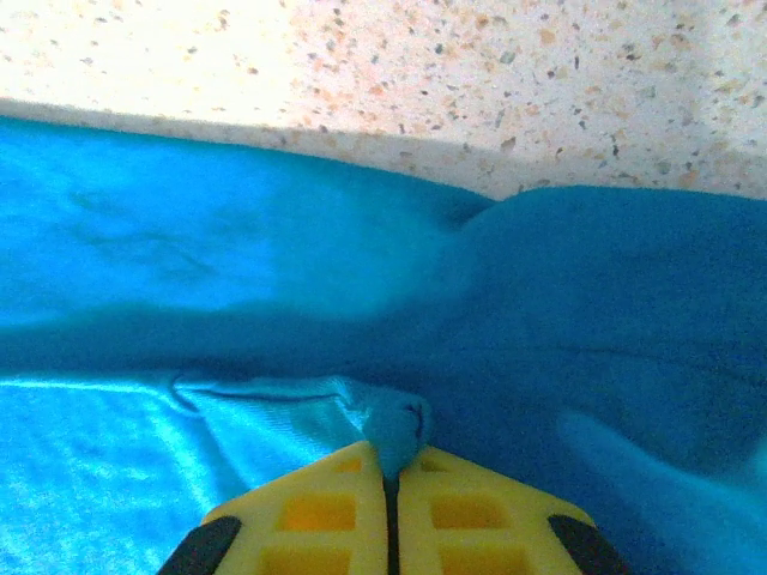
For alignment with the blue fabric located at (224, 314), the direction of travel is left.
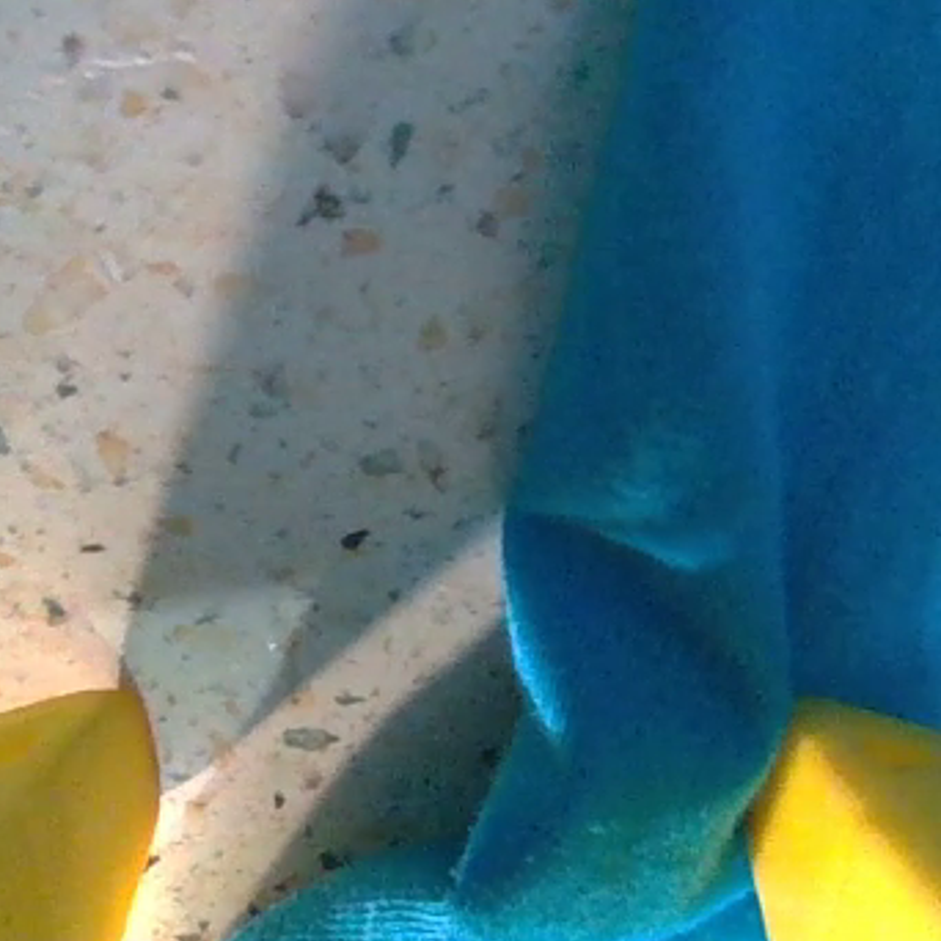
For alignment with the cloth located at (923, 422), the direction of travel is right.
